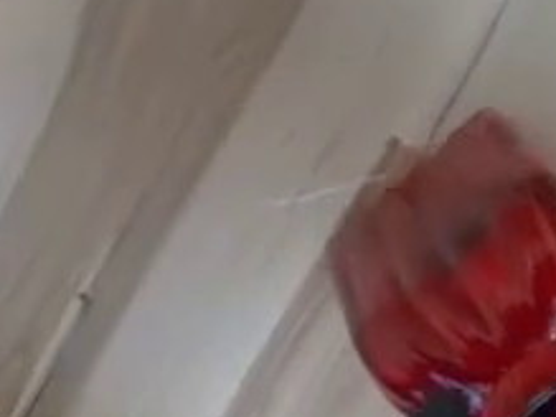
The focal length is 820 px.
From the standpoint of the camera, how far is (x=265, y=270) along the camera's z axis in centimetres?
20.0

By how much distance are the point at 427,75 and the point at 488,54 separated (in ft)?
0.05

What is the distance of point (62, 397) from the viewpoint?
0.21 m

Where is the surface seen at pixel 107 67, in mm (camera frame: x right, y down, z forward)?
(-36, -31, 197)

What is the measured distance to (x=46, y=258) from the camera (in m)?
0.21

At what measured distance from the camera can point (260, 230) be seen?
19.8 centimetres

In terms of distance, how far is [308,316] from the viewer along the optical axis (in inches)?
7.87

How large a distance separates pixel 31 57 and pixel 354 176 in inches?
2.98

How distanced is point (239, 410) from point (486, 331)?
3.82 inches

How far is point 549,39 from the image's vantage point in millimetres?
183

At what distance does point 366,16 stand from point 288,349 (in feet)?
0.26

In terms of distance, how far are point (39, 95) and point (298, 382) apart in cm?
8.9

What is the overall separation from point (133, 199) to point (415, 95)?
0.07 meters

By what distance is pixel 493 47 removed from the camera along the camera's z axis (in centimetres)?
18.4

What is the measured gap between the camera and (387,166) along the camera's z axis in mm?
192

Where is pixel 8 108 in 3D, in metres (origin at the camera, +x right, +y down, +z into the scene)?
(-0.058, -0.022, 0.201)

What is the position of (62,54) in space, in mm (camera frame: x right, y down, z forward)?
(-46, -33, 197)

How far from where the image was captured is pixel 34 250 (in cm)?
20.6
